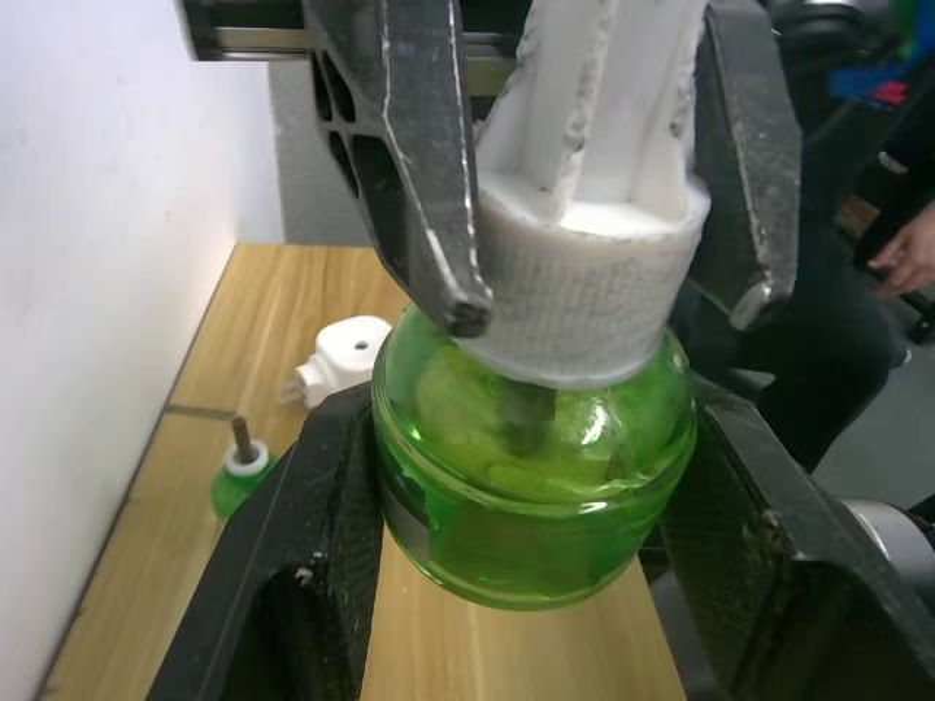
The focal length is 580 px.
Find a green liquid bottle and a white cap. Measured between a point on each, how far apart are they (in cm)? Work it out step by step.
Green liquid bottle: pixel (528, 492), depth ≈ 6.3 cm
White cap: pixel (592, 215), depth ≈ 5.3 cm
Gap in the image plane ≈ 2.9 cm
Depth gap = 6.3 − 5.3 = 1.0 cm
Total distance = √(gap in the image plane² + depth gap²) = √(2.9² + 1.0²) = 3.1 cm
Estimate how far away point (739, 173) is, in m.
0.061
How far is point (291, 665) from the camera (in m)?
0.062
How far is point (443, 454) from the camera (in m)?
0.065
